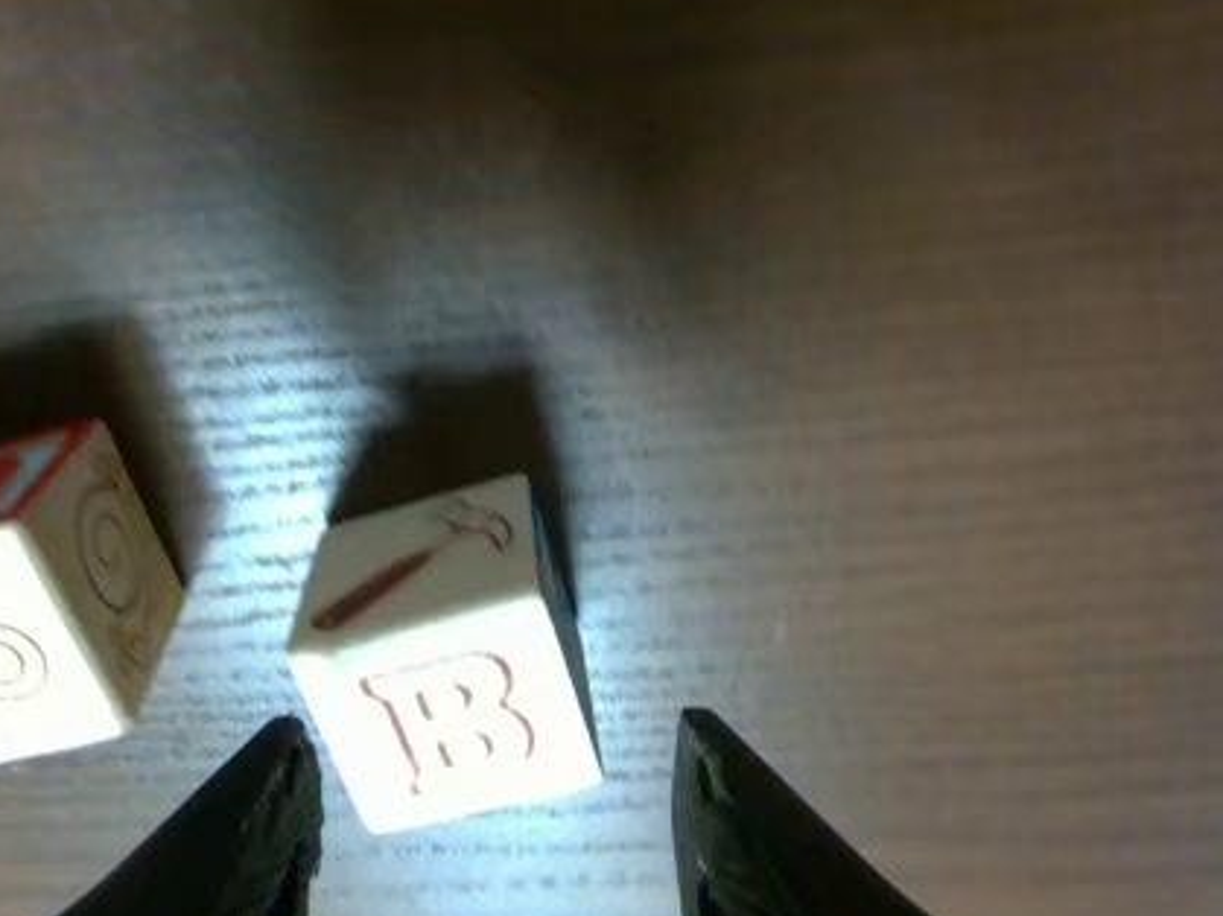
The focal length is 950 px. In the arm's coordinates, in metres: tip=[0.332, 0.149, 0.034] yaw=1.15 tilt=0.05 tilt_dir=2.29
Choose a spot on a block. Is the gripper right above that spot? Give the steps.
Block: at (436, 651)
Where the gripper would land: (472, 710)
Gap right in the picture ≈ -0.004 m
Gap up in the picture ≈ 0.008 m
Picture right, in the arm's axes = (cos(yaw), sin(yaw)) = (cos(1.15), sin(1.15)) = (0.408, 0.913)
Picture up, in the arm's axes = (-sin(yaw), cos(yaw)) = (-0.913, 0.408)
Move = gap right · picture right + gap up · picture up = -0.004 · (0.408, 0.913) + 0.008 · (-0.913, 0.408) = (-0.009, 0.000) m
Target = tip + move = (0.332, 0.149) + (-0.009, 0.000) = (0.323, 0.149) m
Distance to move = √((-0.009)² + 0.000²) = 0.009 m
Lined up (within 0.02 m)? 0.009 < 0.02, so yes
